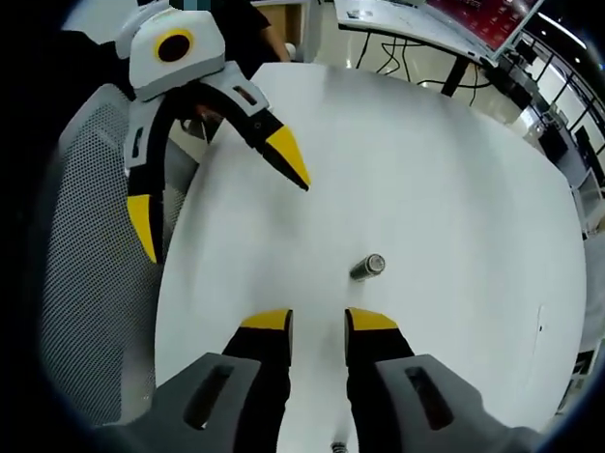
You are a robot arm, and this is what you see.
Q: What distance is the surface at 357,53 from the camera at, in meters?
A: Roughly 1.646 m.
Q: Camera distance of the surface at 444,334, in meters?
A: Approximately 0.155 m.
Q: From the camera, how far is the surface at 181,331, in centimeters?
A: Roughly 16.3 cm.
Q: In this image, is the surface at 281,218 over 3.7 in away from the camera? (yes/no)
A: Yes.
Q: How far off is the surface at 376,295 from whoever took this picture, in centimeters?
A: Around 17.5 cm.
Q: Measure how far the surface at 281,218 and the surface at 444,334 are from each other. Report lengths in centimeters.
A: 21.4 cm
